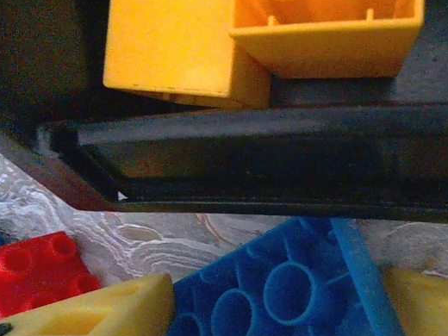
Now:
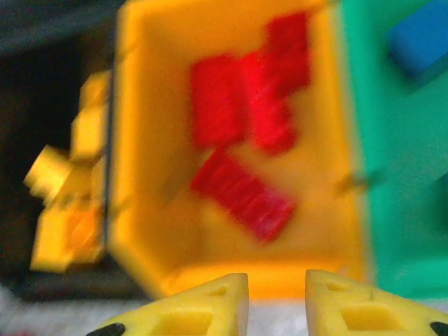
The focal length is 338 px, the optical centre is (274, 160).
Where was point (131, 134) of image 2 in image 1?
out of view
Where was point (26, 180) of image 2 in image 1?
out of view
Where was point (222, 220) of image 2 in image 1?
out of view
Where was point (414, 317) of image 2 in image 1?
on the gripper
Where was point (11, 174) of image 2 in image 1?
out of view
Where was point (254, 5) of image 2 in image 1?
out of view
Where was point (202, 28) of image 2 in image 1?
out of view
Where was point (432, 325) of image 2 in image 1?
on the gripper
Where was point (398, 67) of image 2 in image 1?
out of view
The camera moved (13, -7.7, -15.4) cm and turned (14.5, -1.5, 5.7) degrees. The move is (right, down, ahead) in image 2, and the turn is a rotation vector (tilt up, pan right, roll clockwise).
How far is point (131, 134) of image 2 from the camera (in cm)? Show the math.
Match in image 1: out of view, so can't triangulate
Estimated depth ≈ 18.1 cm
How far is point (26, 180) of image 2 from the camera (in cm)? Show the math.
Match in image 1: out of view, so can't triangulate
Estimated depth ≈ 24.6 cm
